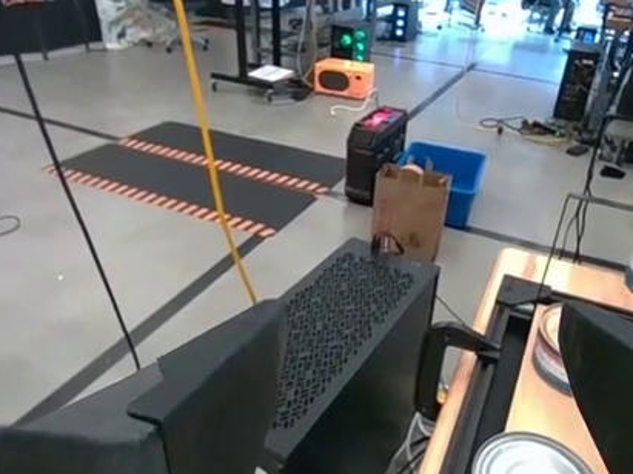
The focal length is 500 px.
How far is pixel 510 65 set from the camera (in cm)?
473.8

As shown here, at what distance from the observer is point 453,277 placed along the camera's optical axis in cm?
200.7

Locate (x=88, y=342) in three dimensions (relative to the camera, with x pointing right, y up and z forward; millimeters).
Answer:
(-742, -348, 1735)

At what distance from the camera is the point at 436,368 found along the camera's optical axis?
535mm

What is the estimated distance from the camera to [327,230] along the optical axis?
2317 millimetres

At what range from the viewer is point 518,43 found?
16.805ft

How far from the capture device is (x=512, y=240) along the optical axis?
2.256 m

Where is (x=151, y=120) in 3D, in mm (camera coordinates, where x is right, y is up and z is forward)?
(-1096, 785, 3532)

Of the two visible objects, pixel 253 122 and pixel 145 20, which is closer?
pixel 253 122

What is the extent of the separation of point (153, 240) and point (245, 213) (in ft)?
1.435

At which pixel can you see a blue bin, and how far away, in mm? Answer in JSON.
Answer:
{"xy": [464, 194], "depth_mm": 2324}

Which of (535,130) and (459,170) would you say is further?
(535,130)

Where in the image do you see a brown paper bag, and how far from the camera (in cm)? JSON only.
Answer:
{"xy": [413, 216], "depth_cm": 203.8}

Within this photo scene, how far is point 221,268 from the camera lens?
2083 mm

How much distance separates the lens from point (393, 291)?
1.055m

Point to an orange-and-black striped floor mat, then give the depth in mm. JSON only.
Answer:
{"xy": [182, 180], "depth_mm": 2757}

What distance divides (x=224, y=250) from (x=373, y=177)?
78.2 cm

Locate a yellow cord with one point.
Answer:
(207, 133)

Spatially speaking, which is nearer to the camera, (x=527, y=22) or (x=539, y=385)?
(x=539, y=385)

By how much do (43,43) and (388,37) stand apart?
3352 millimetres

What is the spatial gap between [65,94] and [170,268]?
8.427ft
